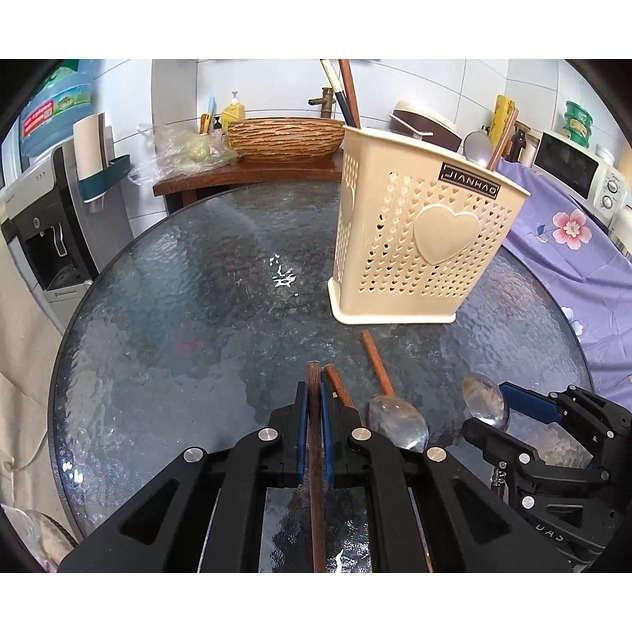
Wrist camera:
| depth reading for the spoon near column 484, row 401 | 13.0 centimetres |
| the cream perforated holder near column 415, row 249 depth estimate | 15.6 centimetres |
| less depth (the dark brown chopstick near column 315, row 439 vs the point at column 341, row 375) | the dark brown chopstick near column 315, row 439 |
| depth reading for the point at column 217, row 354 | 18.6 centimetres |
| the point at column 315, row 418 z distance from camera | 12.0 centimetres |
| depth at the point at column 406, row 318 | 21.8 centimetres |
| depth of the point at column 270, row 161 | 58.3 centimetres |
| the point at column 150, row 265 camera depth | 25.6 centimetres |
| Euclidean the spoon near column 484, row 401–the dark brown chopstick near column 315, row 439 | 11.7 centimetres |
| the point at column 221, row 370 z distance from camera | 17.7 centimetres |
